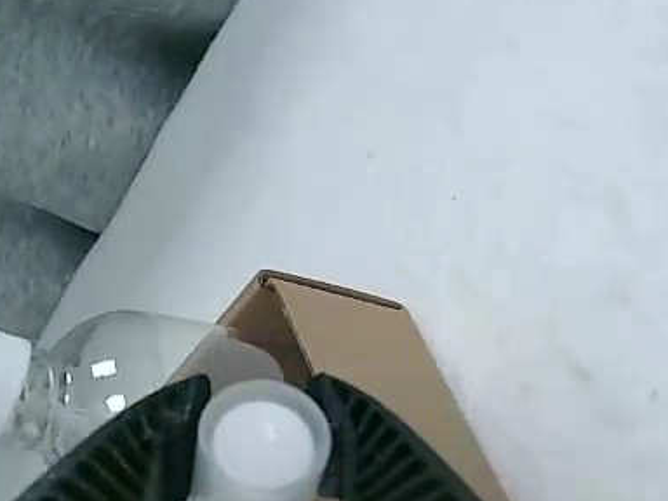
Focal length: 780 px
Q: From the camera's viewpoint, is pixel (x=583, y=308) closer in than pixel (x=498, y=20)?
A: Yep.
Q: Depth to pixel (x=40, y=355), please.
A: About 15.0 cm from the camera.
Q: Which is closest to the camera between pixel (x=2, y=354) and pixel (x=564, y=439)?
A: I'd say pixel (x=2, y=354).
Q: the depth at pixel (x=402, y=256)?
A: Roughly 23.3 cm.
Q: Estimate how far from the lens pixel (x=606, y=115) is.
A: Somewhere near 19.6 cm.
